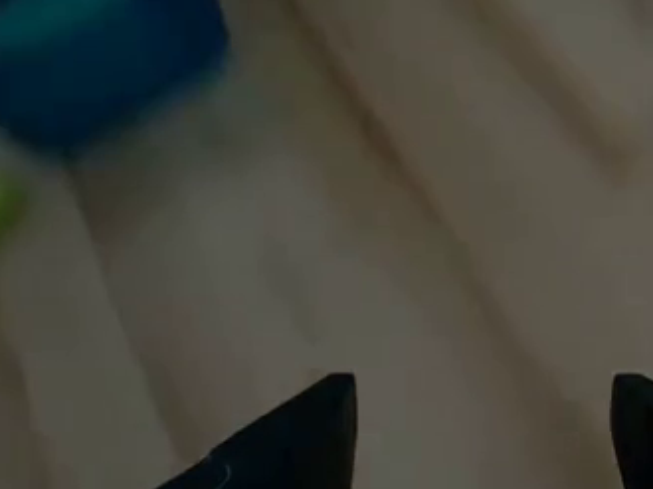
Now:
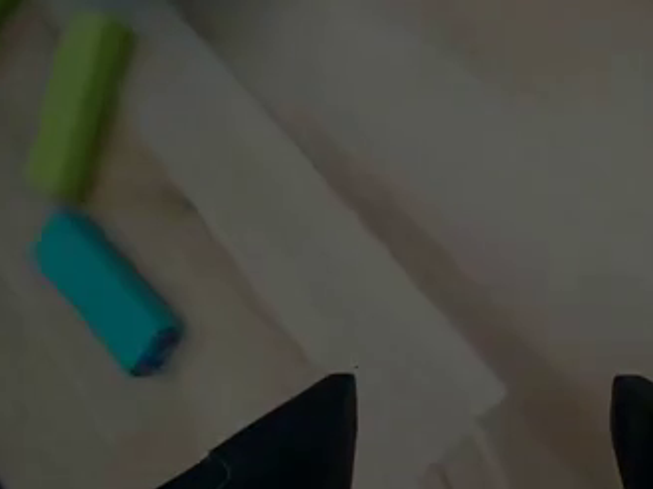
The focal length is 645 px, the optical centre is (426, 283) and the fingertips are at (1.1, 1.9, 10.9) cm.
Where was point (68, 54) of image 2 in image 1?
out of view
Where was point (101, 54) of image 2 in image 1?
out of view
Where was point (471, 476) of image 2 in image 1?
out of view
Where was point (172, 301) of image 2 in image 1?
out of view
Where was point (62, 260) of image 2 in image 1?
out of view
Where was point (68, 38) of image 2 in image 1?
out of view
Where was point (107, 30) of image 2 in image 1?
[7, 191]
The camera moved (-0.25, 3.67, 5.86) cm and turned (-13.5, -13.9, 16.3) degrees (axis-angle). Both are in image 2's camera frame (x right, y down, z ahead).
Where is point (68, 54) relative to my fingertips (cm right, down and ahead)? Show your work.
Match in image 1: out of view, so can't triangulate
Estimated depth ≈ 26.2 cm
Right of the camera ≈ -14.7 cm
Down from the camera ≈ -9.4 cm
From the fingertips = (right, down, depth) − fingertips = (-14.7, -9.4, 26.2) − (1.1, 1.9, 10.9) = (-15.8, -11.3, 15.3) cm
Would closing now pinch that exact spot? no
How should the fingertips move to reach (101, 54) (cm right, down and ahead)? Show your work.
Match in image 1: out of view, so can't triangulate
Estimated depth ≈ 25.8 cm
Right of the camera = (x − centre x) × depth ÷ focal length = (101 − 426) × 25.8 ÷ 645 = -13.0 cm
Down from the camera = (y − centre y) × depth ÷ focal length = (54 − 283) × 25.8 ÷ 645 = -9.2 cm
From the fingertips = (right, down, depth) − fingertips = (-13.0, -9.2, 25.8) − (1.1, 1.9, 10.9) = (-14.1, -11.1, 14.9) cm
Would closing now pinch that exact spot? no
